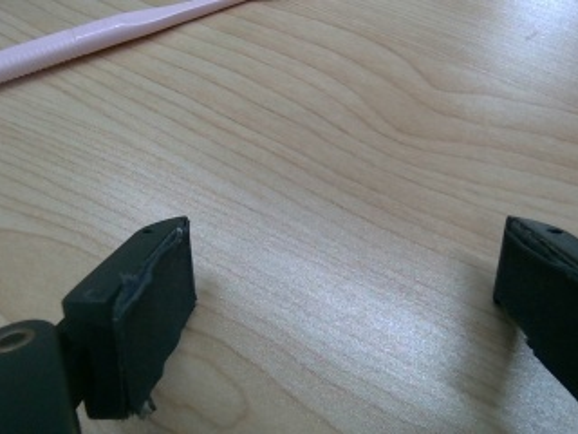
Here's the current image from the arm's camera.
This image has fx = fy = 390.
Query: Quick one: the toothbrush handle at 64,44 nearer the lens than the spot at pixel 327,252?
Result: No
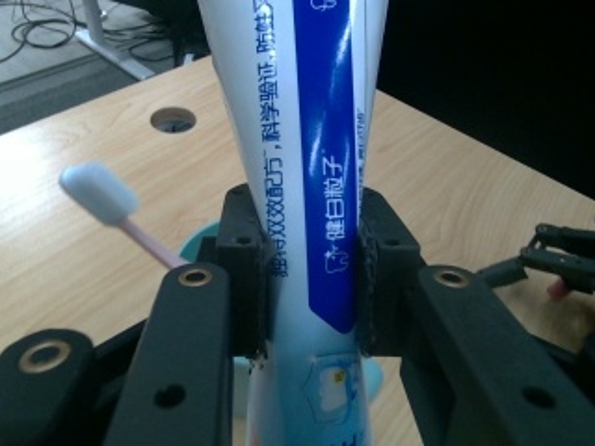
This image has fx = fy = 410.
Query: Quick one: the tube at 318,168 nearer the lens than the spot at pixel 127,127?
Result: Yes
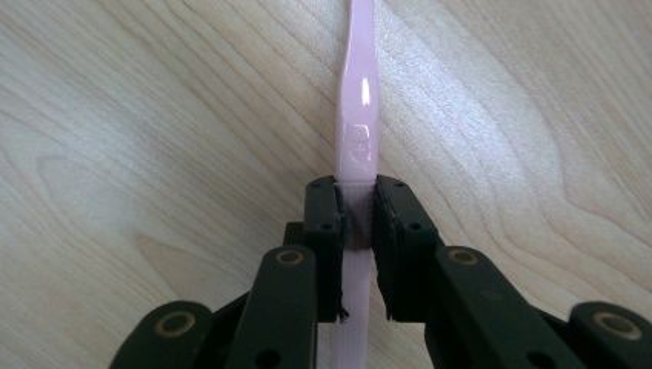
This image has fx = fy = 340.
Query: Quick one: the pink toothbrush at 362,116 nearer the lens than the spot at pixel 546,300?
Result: Yes
